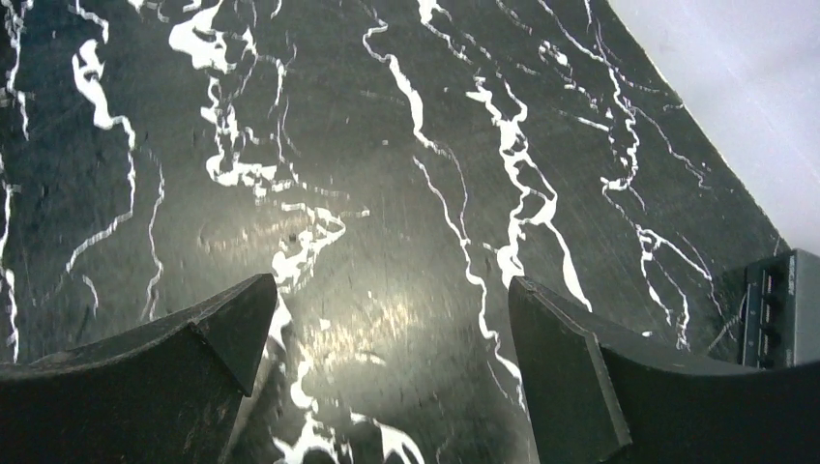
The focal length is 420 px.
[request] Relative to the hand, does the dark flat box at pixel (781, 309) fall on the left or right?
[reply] right
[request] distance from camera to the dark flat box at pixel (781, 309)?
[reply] 7 in
